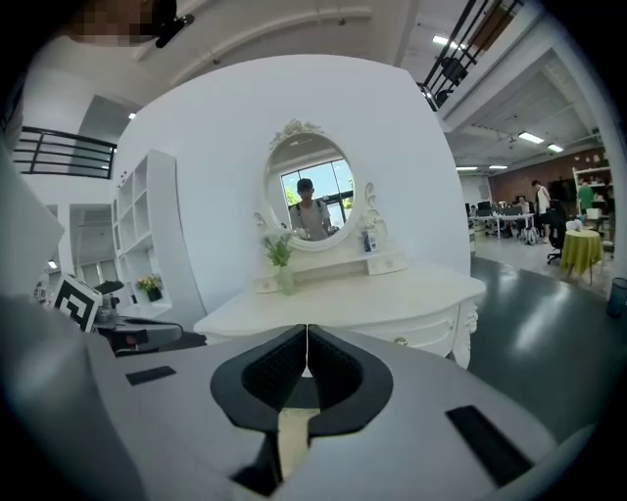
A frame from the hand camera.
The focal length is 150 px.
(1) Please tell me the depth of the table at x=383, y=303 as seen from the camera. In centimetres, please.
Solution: Somewhere near 37.4 cm.
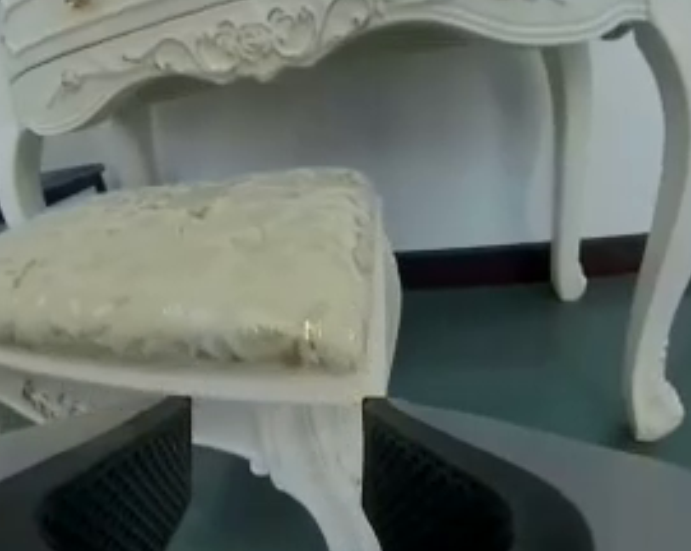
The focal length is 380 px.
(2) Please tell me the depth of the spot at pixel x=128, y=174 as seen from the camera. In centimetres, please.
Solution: Somewhere near 77.1 cm.
